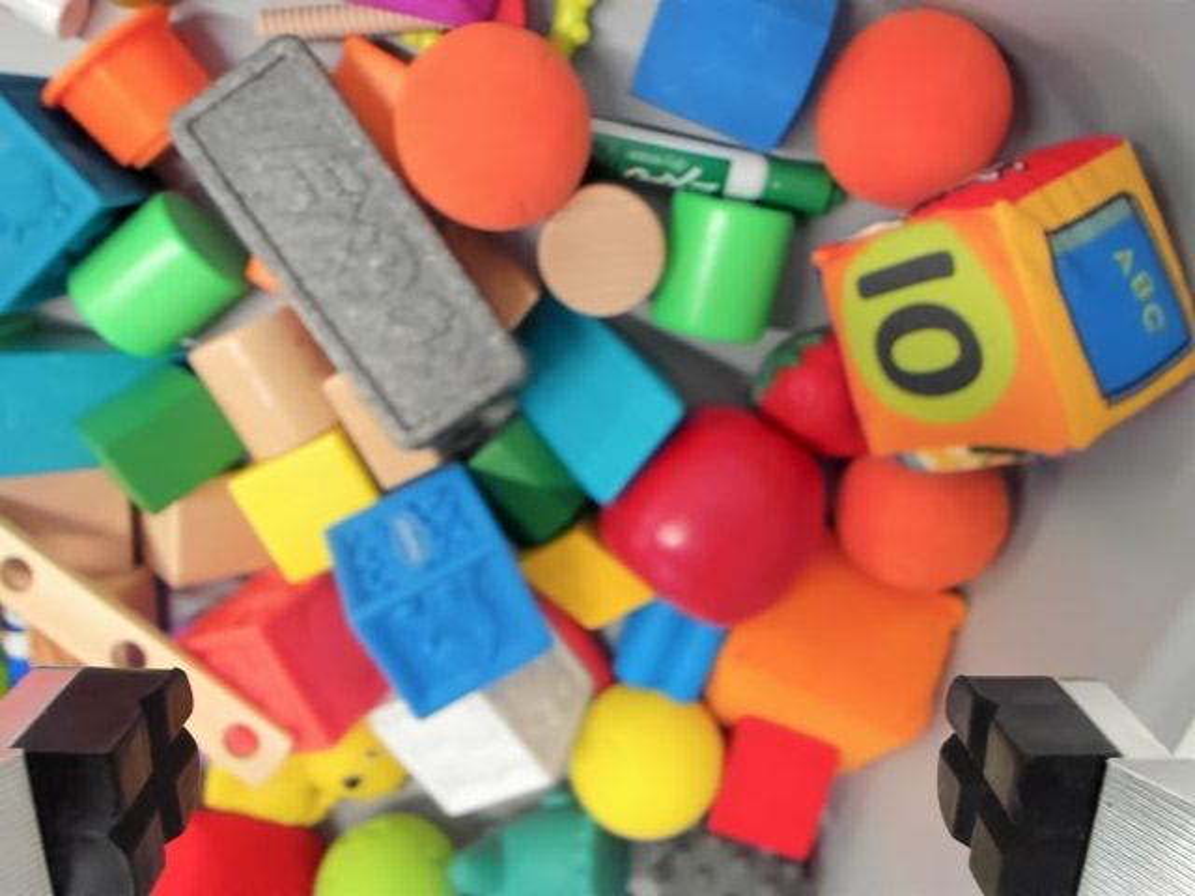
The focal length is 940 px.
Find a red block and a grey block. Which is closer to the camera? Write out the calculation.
Red block: at (770, 803), depth ~ 38.1 cm
Grey block: at (271, 140), depth ~ 30.0 cm
Compare the depths: 30.0 < 38.1
Answer: grey block
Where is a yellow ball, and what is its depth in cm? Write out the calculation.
Pixel: (648, 751)
Endpoints: (576, 746), (718, 786)
Size in pixels = sqrt((718 - 576)**2 + (786 - 746)**2) = 148 px
Real size ~ 5.9 cm
Depth = focal length * real size / size in pixels = 940 * 5.9 / 148 = 37.5 cm
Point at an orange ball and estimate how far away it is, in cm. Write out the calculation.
Pixel: (492, 122)
Endpoints: (402, 96), (588, 158)
Size in pixels = sqrt((588 - 402)**2 + (158 - 96)**2) = 196 px
Real size ~ 5.8 cm
Depth = focal length * real size / size in pixels = 940 * 5.8 / 196 = 27.8 cm
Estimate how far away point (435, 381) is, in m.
0.306
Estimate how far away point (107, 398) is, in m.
0.355
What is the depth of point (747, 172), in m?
0.335
